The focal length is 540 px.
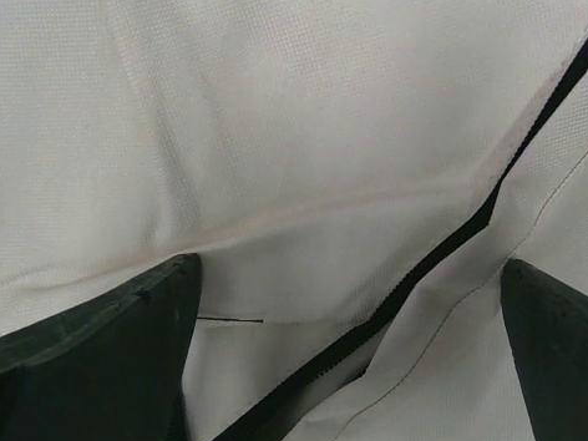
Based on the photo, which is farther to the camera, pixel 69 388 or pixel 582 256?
pixel 582 256

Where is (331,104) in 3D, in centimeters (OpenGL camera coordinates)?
(1.1, 3.1, -14.3)

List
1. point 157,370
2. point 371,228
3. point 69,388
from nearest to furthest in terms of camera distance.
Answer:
point 69,388 < point 157,370 < point 371,228

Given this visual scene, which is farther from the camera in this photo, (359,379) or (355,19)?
(359,379)

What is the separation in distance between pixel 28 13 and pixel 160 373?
0.10 meters

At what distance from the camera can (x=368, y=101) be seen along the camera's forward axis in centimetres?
14.3

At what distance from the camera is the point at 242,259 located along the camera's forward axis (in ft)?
0.50

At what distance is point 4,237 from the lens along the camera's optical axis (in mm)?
159

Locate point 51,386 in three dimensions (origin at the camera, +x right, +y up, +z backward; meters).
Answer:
(-0.034, -0.024, -0.081)

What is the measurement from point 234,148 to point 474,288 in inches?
3.16

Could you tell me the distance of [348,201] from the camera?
14.6cm

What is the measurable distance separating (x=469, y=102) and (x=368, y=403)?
9.5cm

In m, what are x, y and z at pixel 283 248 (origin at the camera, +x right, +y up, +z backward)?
(-0.002, -0.007, -0.149)

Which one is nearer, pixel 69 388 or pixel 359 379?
pixel 69 388

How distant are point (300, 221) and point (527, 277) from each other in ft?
0.20

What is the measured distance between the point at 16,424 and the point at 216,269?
82 millimetres

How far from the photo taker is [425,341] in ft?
0.53

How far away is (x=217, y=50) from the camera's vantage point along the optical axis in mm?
142

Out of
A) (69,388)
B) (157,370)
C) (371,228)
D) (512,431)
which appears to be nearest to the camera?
(69,388)

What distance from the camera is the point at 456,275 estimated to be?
0.501ft

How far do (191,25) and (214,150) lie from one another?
3.2 cm

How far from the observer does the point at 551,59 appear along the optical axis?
0.14 meters

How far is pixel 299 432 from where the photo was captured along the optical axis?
6.52 inches
